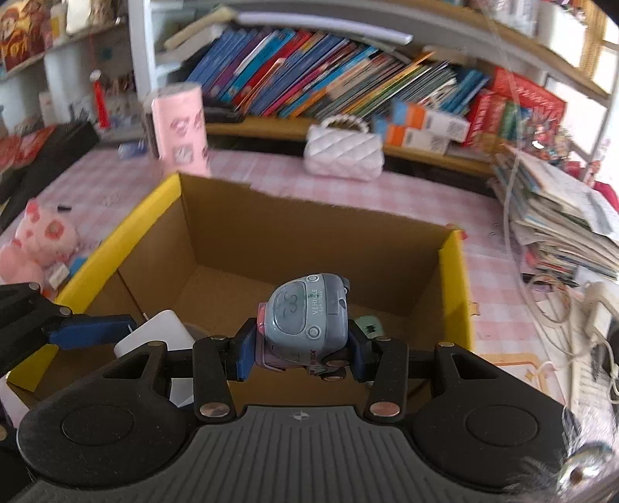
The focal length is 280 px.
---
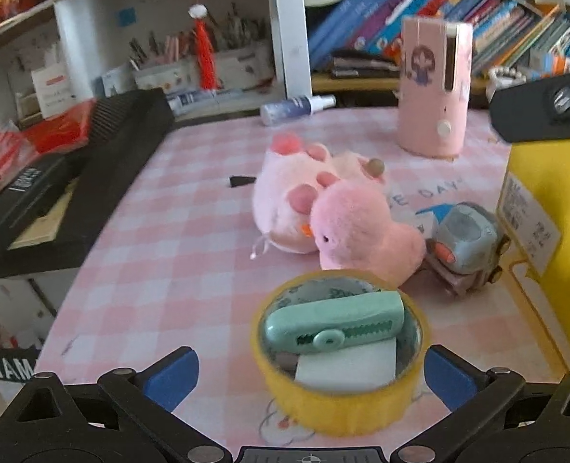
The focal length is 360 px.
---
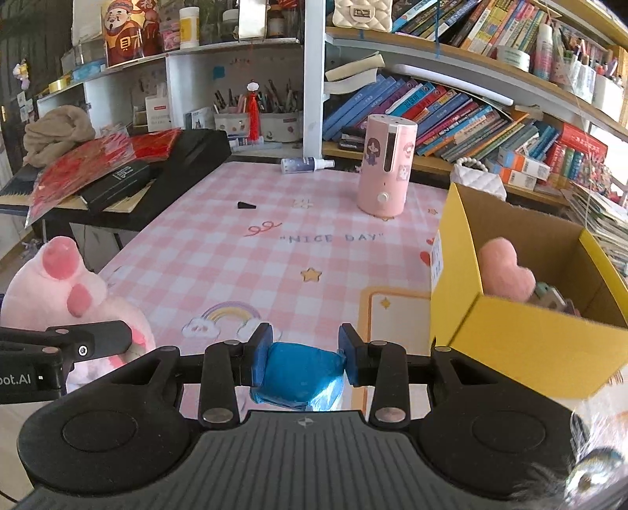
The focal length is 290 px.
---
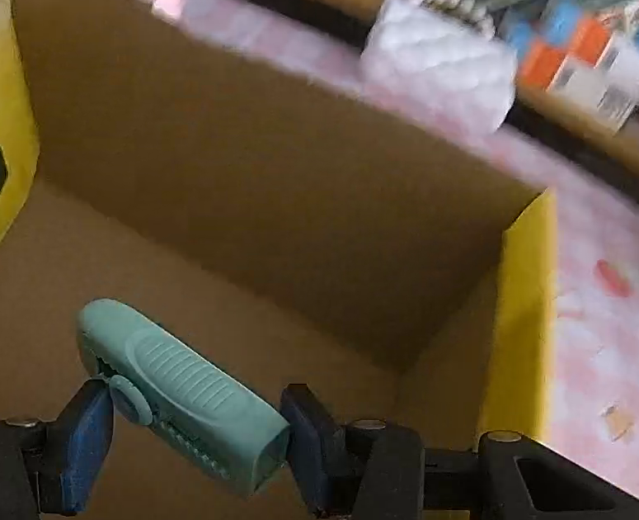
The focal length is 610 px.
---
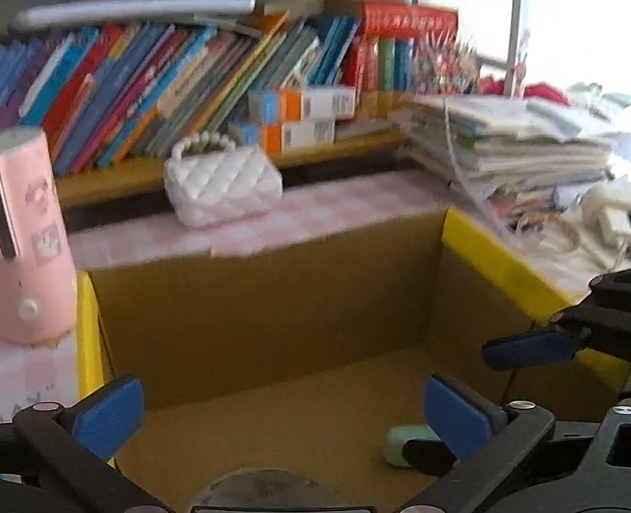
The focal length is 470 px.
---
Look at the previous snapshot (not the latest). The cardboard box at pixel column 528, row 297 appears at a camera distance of 18 cm.
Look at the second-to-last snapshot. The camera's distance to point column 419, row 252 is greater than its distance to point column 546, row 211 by 4 cm.
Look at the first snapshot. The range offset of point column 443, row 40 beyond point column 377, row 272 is 19 cm.
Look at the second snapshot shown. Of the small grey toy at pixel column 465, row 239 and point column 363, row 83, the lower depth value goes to the small grey toy at pixel column 465, row 239.
